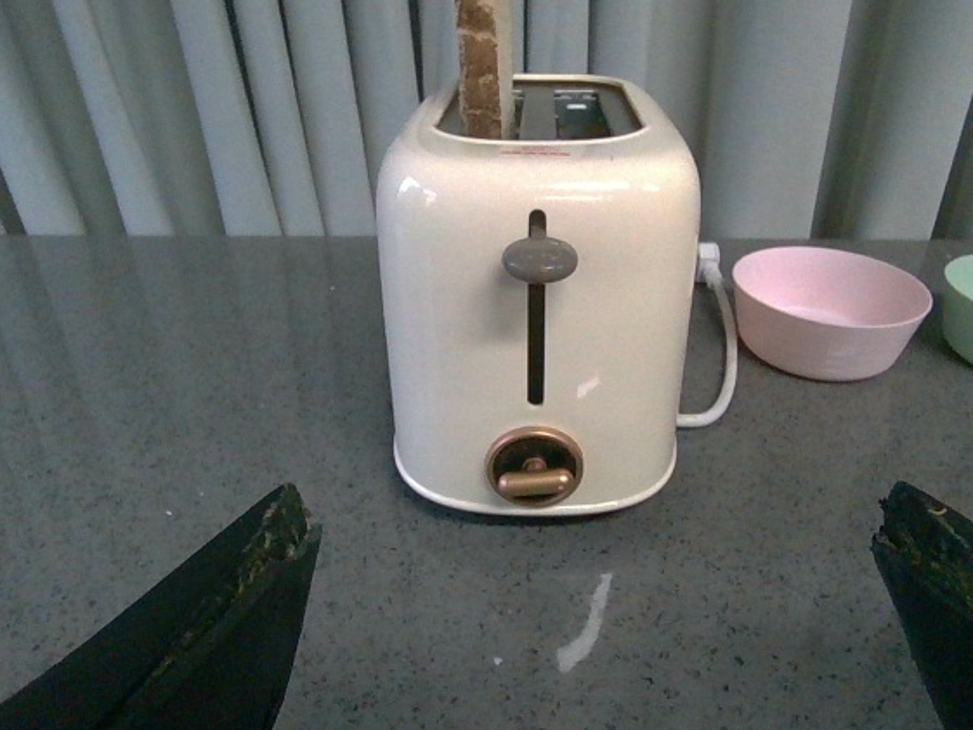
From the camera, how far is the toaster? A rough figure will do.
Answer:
Depth: 22 centimeters.
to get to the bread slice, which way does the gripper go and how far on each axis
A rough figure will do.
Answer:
2 centimeters left, 5 centimeters up and 24 centimeters forward in the gripper frame.
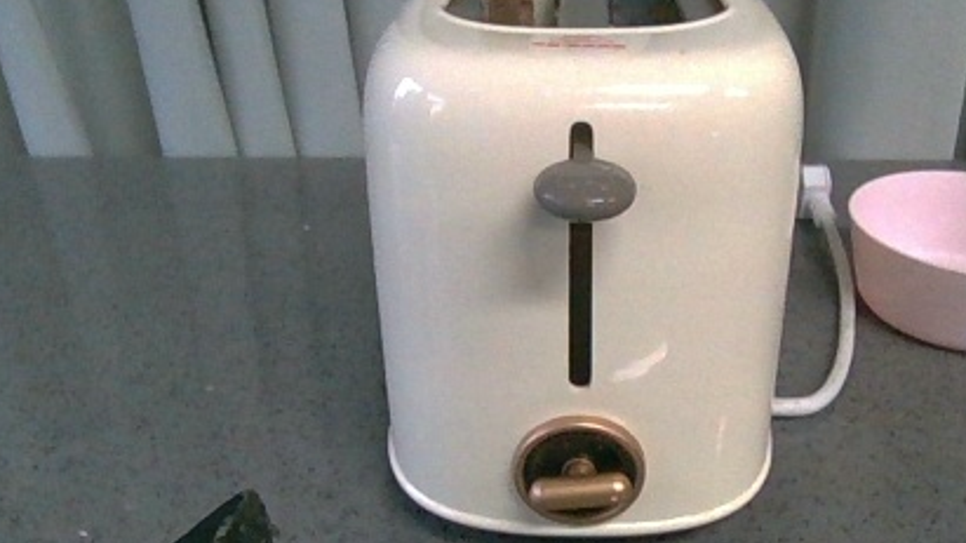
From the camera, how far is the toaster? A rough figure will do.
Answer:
Depth: 22 centimeters.
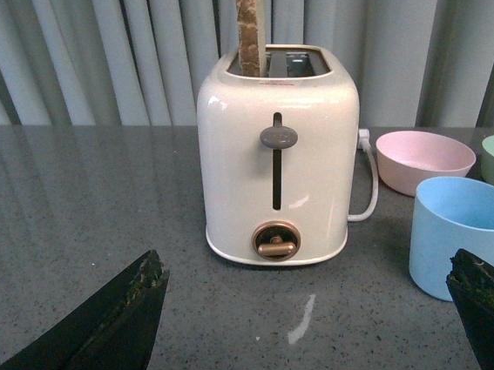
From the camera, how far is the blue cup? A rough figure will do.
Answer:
Depth: 30 centimeters.
